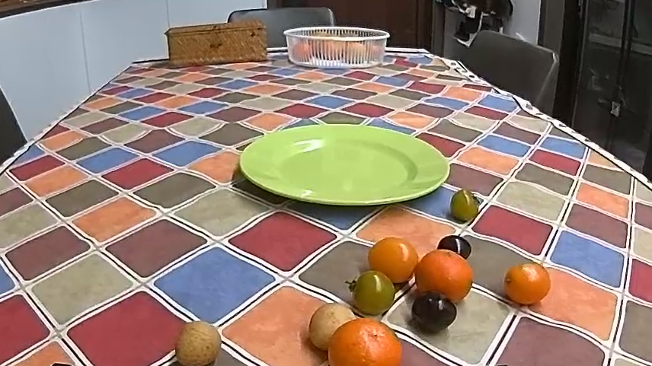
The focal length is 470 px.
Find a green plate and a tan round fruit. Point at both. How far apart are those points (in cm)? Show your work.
Green plate: pixel (321, 163), depth: about 50.8 cm
Tan round fruit: pixel (329, 317), depth: about 26.6 cm
Difference in the image plane: about 12.8 cm
Depth difference = 50.8 - 26.6 = 24.2 cm
Distance = sqrt(difference in the image plane^2 + depth difference^2) = sqrt(12.8^2 + 24.2^2) = 27.4 cm
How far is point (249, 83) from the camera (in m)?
0.901
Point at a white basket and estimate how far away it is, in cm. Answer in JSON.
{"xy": [312, 46], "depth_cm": 100.2}
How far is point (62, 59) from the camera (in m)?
1.740
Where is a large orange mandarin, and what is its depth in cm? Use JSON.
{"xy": [362, 351], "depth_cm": 23.2}
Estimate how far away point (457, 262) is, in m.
0.296
